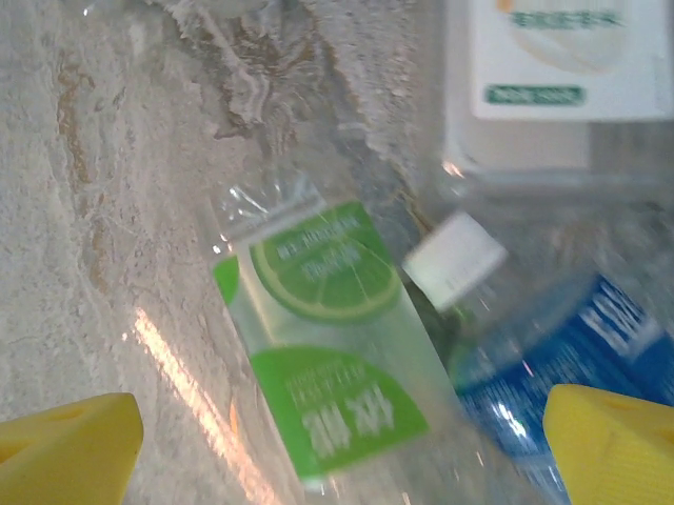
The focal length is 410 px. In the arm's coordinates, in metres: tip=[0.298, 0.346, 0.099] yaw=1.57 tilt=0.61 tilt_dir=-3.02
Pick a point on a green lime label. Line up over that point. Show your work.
Green lime label: at (328, 359)
Going straight down, the gripper lands at: (350, 389)
Offset right in the picture ≈ -0.006 m
Offset up in the picture ≈ 0.008 m
Picture right, in the arm's axes = (cos(yaw), sin(yaw)) = (cos(1.57), sin(1.57)) = (0.001, 1.000)
Picture up, in the arm's axes = (-sin(yaw), cos(yaw)) = (-1.000, 0.001)
Move = offset right × picture right + offset up × picture up = -0.006 × (0.001, 1.000) + 0.008 × (-1.000, 0.001) = (-0.008, -0.006) m
Target = tip + move = (0.298, 0.346) + (-0.008, -0.006) = (0.290, 0.340) m
Length of the move = √((-0.008)² + (-0.006)²) = 0.010 m
Lined up before moving (within 0.02 m)? 0.010 < 0.02, so yes
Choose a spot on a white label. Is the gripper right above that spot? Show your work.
White label: at (558, 63)
Going straight down, the gripper lands at: (350, 389)
Offset right in the picture ≈ 0.068 m
Offset up in the picture ≈ 0.098 m
Picture right, in the arm's axes = (cos(yaw), sin(yaw)) = (cos(1.57), sin(1.57)) = (0.001, 1.000)
Picture up, in the arm's axes = (-sin(yaw), cos(yaw)) = (-1.000, 0.001)
Move = offset right × picture right + offset up × picture up = 0.068 × (0.001, 1.000) + 0.098 × (-1.000, 0.001) = (-0.098, 0.068) m
Target = tip + move = (0.298, 0.346) + (-0.098, 0.068) = (0.200, 0.414) m
Length of the move = √((-0.098)² + 0.068²) = 0.119 m
Lined up (within 0.02 m)? 0.119 ≥ 0.02, so no
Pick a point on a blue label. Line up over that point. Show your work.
Blue label: at (590, 337)
Going straight down, the gripper lands at: (350, 389)
Offset right in the picture ≈ 0.067 m
Offset up in the picture ≈ 0.014 m
Picture right, in the arm's axes = (cos(yaw), sin(yaw)) = (cos(1.57), sin(1.57)) = (0.001, 1.000)
Picture up, in the arm's axes = (-sin(yaw), cos(yaw)) = (-1.000, 0.001)
Move = offset right × picture right + offset up × picture up = 0.067 × (0.001, 1.000) + 0.014 × (-1.000, 0.001) = (-0.014, 0.067) m
Target = tip + move = (0.298, 0.346) + (-0.014, 0.067) = (0.284, 0.413) m
Length of the move = √((-0.014)² + 0.067²) = 0.068 m
Lined up before moving (within 0.02 m)? 0.068 ≥ 0.02, so no
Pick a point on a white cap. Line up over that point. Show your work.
White cap: at (455, 258)
Going straight down, the gripper lands at: (350, 389)
Offset right in the picture ≈ 0.034 m
Offset up in the picture ≈ 0.039 m
Picture right, in the arm's axes = (cos(yaw), sin(yaw)) = (cos(1.57), sin(1.57)) = (0.001, 1.000)
Picture up, in the arm's axes = (-sin(yaw), cos(yaw)) = (-1.000, 0.001)
Move = offset right × picture right + offset up × picture up = 0.034 × (0.001, 1.000) + 0.039 × (-1.000, 0.001) = (-0.039, 0.034) m
Target = tip + move = (0.298, 0.346) + (-0.039, 0.034) = (0.259, 0.380) m
Length of the move = √((-0.039)² + 0.034²) = 0.052 m
Lined up before moving (within 0.02 m)? 0.052 ≥ 0.02, so no
